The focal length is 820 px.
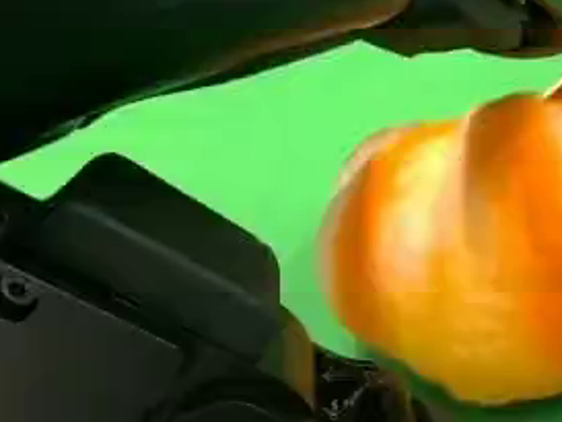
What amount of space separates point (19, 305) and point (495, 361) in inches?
3.59

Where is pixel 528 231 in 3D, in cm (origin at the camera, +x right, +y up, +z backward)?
(4.3, -0.4, -13.6)

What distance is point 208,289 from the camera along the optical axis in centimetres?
8.6

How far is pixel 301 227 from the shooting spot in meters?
0.27

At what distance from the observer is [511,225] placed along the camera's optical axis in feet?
0.45

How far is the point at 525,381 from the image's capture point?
14.5 centimetres

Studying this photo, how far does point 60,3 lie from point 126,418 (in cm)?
4.0

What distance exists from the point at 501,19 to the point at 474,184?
32 mm

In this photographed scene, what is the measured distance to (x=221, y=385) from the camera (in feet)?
0.28

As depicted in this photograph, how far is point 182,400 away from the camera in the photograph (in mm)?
83

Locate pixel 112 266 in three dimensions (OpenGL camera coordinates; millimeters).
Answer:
(-16, -6, -85)

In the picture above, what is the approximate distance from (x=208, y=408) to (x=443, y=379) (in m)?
0.08

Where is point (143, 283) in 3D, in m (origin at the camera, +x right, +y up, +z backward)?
(-0.014, -0.007, -0.085)

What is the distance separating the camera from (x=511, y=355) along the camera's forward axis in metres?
0.14

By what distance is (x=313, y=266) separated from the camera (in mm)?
248

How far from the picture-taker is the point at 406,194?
0.507 ft
